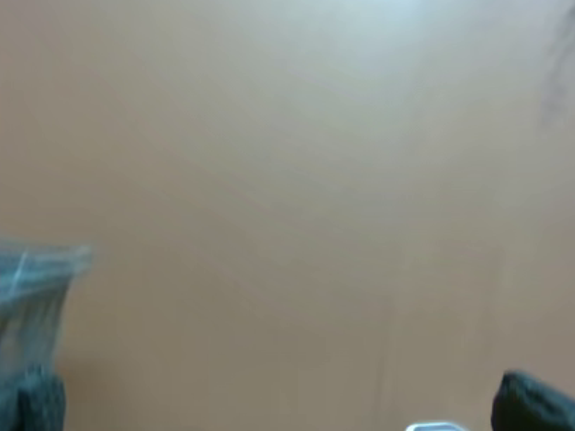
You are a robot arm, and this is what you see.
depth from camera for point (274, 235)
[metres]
Around 0.649 m.

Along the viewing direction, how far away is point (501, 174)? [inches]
Looks like 25.8 in.

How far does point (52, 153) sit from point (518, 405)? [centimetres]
Best guess: 70.1 cm.

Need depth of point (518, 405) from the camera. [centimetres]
Somewhere near 8.7 cm.

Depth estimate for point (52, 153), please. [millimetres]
I'd estimate 657 mm.

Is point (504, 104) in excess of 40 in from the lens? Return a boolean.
false

